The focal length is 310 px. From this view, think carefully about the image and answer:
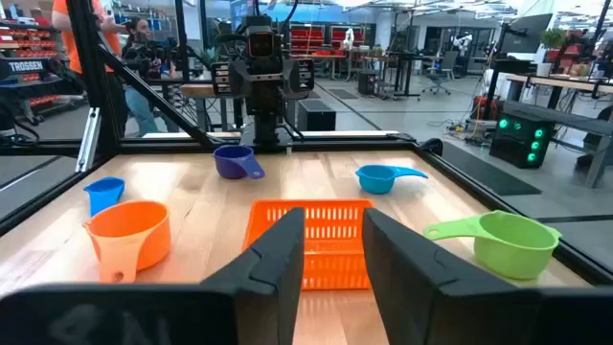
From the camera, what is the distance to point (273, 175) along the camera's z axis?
62.5 cm

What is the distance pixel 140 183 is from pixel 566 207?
2.971m

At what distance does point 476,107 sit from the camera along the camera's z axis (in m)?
4.067

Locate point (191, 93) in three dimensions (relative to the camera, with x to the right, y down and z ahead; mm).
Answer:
(-703, -480, 1894)

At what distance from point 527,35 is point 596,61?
58.8 centimetres

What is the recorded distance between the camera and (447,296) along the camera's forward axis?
5.7 cm

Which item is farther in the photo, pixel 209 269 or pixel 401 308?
pixel 209 269

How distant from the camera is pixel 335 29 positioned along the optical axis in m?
4.885

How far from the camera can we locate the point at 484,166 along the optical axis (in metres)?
3.204

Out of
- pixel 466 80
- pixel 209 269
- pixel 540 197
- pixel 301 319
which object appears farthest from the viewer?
pixel 466 80

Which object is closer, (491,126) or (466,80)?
(491,126)

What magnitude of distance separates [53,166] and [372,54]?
15.776 ft

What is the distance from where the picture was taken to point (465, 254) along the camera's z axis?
39.6 centimetres

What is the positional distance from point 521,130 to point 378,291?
12.740 feet

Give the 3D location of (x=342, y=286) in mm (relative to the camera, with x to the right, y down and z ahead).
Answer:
(38, 120, 327)

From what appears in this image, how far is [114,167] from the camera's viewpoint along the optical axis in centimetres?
65.1

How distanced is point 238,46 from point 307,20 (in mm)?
4821

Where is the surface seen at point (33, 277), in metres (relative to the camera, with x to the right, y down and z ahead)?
(-0.300, 0.115, 0.339)

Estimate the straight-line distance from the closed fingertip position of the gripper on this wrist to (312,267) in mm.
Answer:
216

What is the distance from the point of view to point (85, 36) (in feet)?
2.020

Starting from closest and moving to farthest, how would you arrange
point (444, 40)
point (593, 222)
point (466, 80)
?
point (593, 222)
point (444, 40)
point (466, 80)

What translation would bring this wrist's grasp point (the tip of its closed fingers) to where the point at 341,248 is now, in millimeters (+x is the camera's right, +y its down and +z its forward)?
(34, 79, 289)

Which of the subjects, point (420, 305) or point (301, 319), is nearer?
point (420, 305)

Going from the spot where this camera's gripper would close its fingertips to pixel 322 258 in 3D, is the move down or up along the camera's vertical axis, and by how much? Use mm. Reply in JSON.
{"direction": "down", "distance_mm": 65}

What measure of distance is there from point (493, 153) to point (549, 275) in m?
3.724

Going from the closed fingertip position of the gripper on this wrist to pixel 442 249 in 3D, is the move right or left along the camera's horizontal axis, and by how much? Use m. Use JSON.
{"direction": "right", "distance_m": 0.023}

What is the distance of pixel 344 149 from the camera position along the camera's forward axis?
30.78 inches
